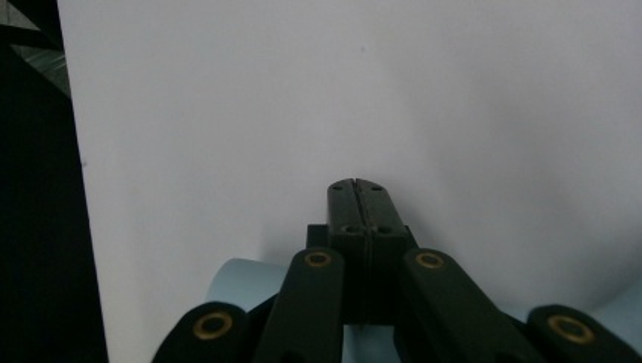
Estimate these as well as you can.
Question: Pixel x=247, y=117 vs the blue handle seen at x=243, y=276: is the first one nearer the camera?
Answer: Nope.

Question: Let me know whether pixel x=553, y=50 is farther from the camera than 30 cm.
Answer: Nope.

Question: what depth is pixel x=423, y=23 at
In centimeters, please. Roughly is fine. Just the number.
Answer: 13

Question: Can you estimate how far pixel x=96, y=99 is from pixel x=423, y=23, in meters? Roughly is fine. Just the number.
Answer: 0.15

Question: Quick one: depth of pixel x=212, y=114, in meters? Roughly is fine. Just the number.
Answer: 0.14

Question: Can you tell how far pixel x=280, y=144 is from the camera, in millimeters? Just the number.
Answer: 129

